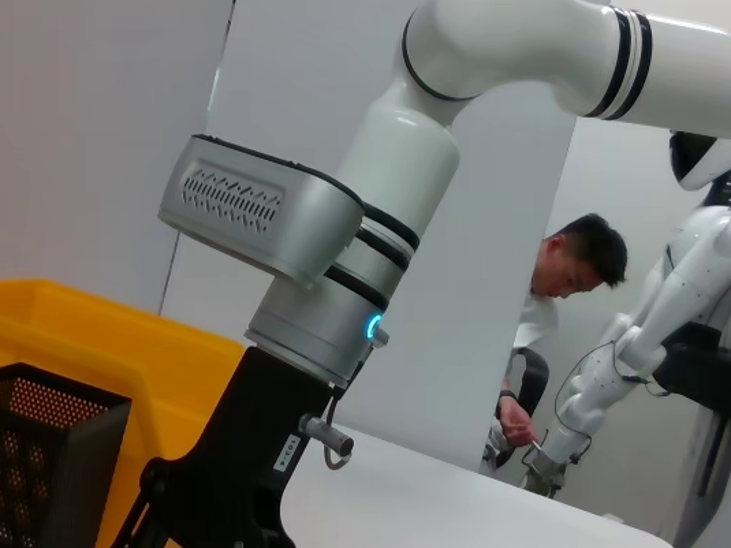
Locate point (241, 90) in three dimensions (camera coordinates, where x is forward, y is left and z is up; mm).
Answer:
(939, 141, 209)

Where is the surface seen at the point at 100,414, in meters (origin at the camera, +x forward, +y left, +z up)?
(0.410, 0.131, -0.070)

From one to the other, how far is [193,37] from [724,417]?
164.2 centimetres

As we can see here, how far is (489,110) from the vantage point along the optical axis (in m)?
0.88

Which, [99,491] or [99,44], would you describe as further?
[99,44]

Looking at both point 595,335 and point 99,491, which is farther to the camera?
point 595,335

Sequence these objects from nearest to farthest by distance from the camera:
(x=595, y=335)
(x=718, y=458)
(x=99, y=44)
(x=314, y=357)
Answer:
1. (x=314, y=357)
2. (x=99, y=44)
3. (x=718, y=458)
4. (x=595, y=335)

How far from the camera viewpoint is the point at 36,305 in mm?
636

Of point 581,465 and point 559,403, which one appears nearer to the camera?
point 559,403

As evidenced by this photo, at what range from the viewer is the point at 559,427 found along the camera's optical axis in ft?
6.67

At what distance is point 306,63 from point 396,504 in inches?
19.17

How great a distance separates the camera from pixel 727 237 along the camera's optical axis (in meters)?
1.88

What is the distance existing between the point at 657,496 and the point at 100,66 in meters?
2.33

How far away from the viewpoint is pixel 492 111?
88.1 centimetres

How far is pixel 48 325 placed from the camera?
2.085 ft

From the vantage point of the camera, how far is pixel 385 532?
64.6 centimetres

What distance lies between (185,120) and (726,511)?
1.64m

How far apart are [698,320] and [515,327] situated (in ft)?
4.31

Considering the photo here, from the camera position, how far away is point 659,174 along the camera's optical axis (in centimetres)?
250.8

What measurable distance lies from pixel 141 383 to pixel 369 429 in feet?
1.58

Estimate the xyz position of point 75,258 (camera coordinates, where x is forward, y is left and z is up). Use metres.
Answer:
(0.785, 0.276, 0.014)

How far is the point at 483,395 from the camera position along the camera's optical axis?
89.3cm

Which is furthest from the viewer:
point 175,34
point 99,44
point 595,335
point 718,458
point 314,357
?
point 595,335
